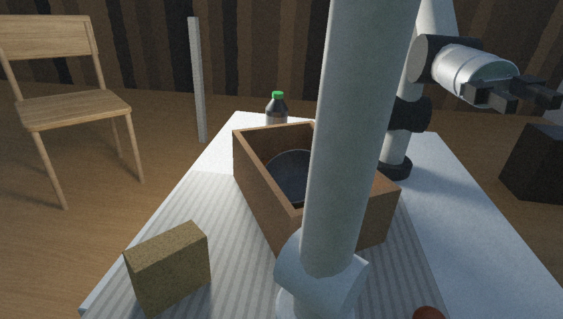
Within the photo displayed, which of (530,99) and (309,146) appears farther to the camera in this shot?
(309,146)

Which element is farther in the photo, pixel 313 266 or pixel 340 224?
pixel 313 266

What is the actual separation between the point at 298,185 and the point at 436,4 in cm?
43.0

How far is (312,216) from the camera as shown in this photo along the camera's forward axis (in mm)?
272

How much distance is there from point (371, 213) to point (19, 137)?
2597 mm

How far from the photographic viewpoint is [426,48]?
49.4 centimetres

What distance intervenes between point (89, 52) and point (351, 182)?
72.28 inches

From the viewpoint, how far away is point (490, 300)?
1.414 ft

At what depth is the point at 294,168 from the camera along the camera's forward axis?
60.2 cm

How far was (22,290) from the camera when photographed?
1.06m

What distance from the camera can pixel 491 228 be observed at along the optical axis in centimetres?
57.3

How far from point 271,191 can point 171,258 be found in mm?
167

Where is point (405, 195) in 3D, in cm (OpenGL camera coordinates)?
(28.3, -8.3, -65.3)

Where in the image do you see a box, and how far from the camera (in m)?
(168, 267), 0.360 m

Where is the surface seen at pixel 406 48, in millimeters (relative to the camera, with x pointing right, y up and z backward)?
(86, 76, -195)

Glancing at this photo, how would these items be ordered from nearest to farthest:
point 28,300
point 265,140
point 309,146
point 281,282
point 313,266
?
point 313,266, point 281,282, point 265,140, point 309,146, point 28,300

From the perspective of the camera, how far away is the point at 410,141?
35.93 inches

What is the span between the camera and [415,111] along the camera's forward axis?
62.7cm
